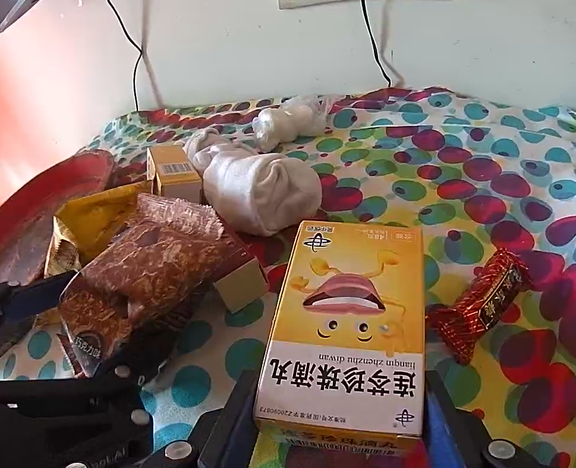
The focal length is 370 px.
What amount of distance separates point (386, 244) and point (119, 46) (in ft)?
1.917

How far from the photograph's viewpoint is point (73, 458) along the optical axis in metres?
0.090

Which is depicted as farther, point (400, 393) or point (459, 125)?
point (459, 125)

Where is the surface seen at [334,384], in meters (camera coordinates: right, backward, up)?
(0.013, -0.100, -0.044)

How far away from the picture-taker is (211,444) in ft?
0.251

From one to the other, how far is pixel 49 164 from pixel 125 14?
660mm

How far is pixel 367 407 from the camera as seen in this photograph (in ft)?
0.306

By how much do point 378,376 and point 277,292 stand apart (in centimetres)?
11.7

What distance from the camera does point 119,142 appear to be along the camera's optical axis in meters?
0.517

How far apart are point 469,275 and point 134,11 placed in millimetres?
558

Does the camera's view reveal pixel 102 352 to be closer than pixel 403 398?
No

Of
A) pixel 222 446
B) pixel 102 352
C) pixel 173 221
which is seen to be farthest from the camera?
pixel 173 221

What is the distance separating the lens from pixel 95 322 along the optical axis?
15.5 centimetres

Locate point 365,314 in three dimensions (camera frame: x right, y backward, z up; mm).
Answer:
(25, -116, -26)

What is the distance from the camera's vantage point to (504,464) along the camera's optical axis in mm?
57

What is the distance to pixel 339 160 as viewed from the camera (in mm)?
300

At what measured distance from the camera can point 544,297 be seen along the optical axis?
0.156 metres

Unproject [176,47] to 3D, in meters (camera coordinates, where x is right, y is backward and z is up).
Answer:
(-0.166, -0.465, 0.271)

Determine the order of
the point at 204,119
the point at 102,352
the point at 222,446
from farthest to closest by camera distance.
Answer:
the point at 204,119, the point at 102,352, the point at 222,446

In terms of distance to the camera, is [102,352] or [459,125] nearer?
[102,352]

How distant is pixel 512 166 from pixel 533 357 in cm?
16.3

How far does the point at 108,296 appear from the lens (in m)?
0.159

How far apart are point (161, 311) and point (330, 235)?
0.084 meters
